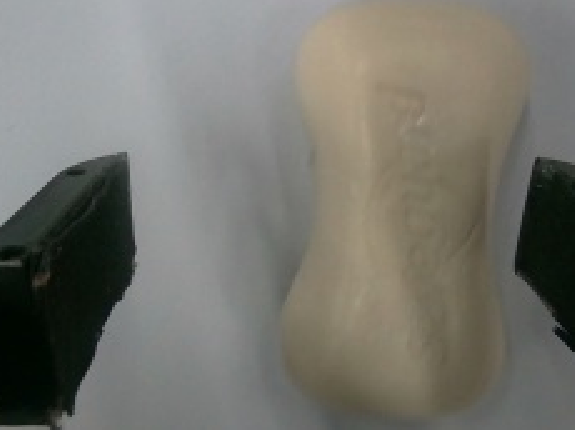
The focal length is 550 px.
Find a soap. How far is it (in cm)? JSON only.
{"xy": [406, 203], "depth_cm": 10.9}
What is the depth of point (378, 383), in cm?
11.4
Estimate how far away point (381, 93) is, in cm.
11.1
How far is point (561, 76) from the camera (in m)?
0.138
